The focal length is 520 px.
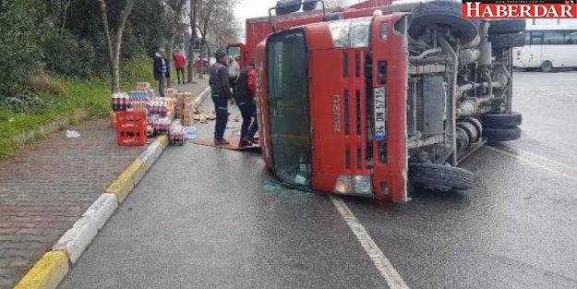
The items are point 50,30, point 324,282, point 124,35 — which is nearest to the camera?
point 324,282

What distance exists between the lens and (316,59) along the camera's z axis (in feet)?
18.8

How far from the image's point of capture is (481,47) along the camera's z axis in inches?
316

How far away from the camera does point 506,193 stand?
246 inches

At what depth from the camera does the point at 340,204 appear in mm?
5867

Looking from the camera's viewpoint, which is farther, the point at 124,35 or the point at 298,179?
the point at 124,35

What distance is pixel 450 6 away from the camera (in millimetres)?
5867

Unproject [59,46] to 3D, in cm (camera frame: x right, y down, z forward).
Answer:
(-686, -293, 1549)

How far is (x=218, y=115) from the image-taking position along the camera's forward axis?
989 centimetres

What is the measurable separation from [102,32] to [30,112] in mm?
9707

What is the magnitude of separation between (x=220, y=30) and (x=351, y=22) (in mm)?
50381

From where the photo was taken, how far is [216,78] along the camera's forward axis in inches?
385

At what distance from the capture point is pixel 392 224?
205 inches

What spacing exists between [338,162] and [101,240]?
8.51 ft

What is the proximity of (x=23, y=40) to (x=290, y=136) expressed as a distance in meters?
6.94

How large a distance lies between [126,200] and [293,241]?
8.19 feet

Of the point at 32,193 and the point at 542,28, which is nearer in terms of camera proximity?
the point at 32,193

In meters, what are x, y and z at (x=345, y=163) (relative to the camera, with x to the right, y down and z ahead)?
(0.64, 0.22, 5.73)

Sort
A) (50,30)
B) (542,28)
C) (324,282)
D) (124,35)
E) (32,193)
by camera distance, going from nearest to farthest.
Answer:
(324,282) → (32,193) → (50,30) → (124,35) → (542,28)

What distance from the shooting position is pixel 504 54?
8.86m

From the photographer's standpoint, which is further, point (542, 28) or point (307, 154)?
point (542, 28)

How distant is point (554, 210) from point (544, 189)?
0.86m

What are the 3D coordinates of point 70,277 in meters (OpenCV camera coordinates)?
(-1.74, 1.06, 4.12)
